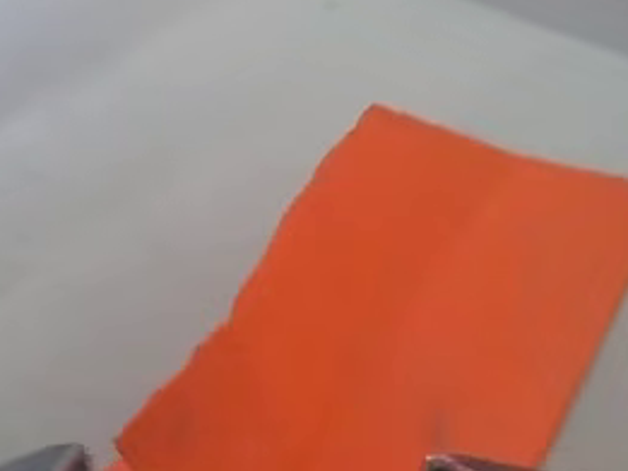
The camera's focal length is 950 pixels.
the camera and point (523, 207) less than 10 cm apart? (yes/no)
no
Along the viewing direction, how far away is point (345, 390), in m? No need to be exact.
0.17 m
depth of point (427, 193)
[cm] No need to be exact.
22 cm
